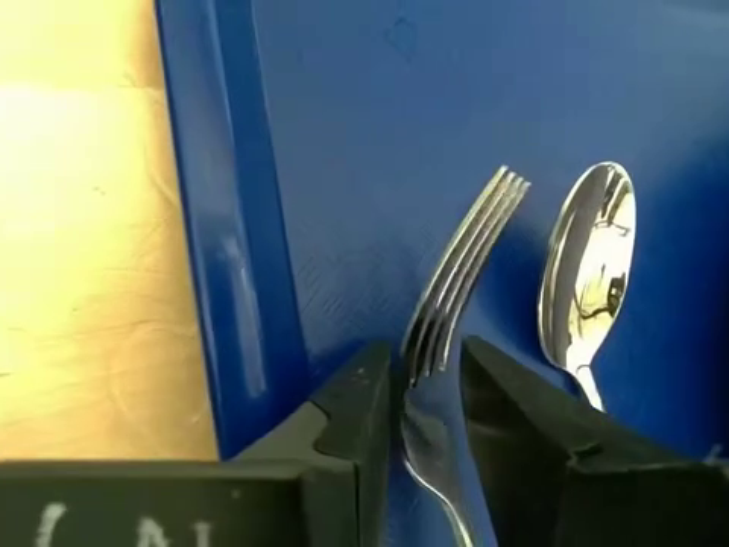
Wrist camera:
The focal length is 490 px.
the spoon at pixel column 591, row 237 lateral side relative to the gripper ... Right.
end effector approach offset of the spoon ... 21 mm.
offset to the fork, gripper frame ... 2 mm right, 22 mm down and 4 mm back.
